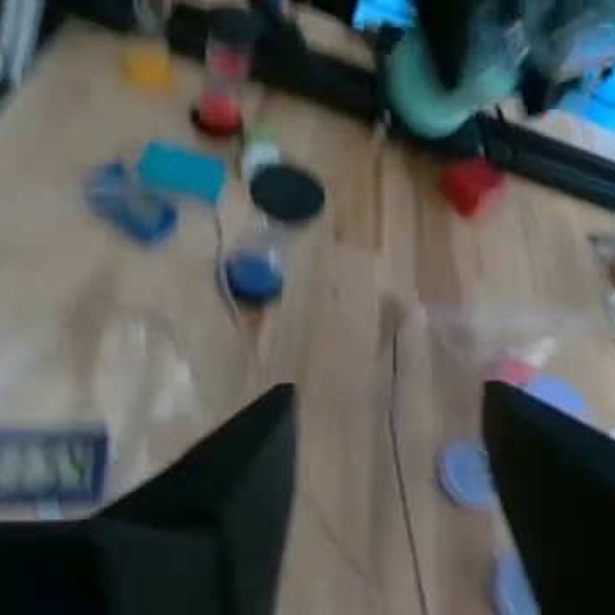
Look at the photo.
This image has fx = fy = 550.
Prompt: If a person described the blue block seen at <183, 171> as being to the left of the red plug seen at <470, 181> here, did they make an error?
Response: No

Prompt: Which way, left or right in the camera view, would the red plug seen at <470, 181> need to slide to close the horizontal gap with the blue block seen at <183, 171>?
Response: Left

